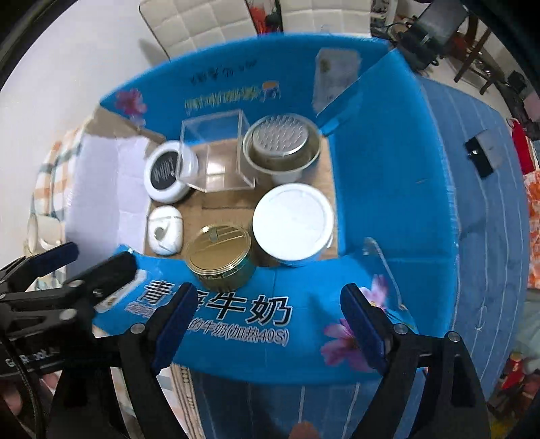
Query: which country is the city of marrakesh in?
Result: marrakesh is in morocco.
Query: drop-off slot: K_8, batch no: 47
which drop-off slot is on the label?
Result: the drop-off slot is K_8.
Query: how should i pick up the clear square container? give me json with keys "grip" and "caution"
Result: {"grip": "hold it gently by two opposite sides", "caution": "don't squeeze hard, the clear walls could crack"}
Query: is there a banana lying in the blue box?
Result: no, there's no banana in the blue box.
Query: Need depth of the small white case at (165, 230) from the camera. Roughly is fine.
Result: 20 centimeters.
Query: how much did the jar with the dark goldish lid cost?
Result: i can't tell what it cost from a photo.
